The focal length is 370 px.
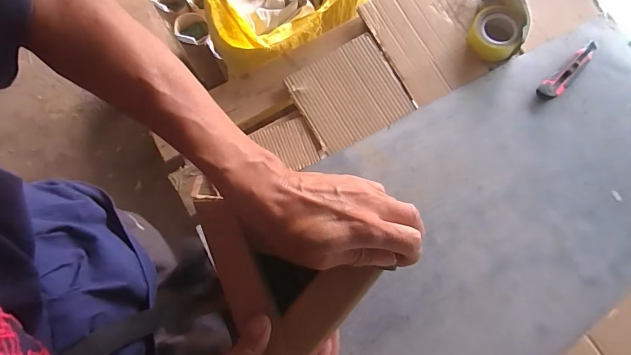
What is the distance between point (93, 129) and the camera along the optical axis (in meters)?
1.541

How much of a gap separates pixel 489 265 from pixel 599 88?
1.369 feet

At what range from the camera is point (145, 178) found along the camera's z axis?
4.829ft

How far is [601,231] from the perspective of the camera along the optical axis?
68.4 centimetres

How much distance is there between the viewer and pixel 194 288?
47.57 inches

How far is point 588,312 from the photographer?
660mm

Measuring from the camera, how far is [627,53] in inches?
29.47

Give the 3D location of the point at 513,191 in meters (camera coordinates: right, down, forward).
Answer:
(0.372, 0.026, 0.699)

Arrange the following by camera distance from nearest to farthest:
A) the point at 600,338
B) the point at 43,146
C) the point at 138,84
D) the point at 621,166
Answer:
the point at 138,84
the point at 600,338
the point at 621,166
the point at 43,146

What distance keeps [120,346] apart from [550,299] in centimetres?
68.9

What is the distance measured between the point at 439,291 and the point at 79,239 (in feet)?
1.878

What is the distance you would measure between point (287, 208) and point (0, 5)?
9.16 inches

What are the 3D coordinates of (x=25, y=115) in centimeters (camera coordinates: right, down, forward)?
(-116.3, -25.1, 148.9)

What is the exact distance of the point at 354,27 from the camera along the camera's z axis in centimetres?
76.1

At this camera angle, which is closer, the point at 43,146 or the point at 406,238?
the point at 406,238

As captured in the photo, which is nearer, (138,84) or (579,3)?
(138,84)

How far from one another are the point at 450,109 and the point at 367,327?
43.8cm

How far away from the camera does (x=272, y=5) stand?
0.802 m

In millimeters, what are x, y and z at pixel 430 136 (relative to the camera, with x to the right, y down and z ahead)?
(222, -78, 713)

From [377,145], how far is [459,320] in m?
0.350

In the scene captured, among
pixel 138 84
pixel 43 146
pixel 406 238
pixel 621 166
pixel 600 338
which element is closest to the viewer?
pixel 138 84

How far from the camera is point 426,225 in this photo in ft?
2.262

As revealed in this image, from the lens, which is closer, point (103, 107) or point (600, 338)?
point (600, 338)
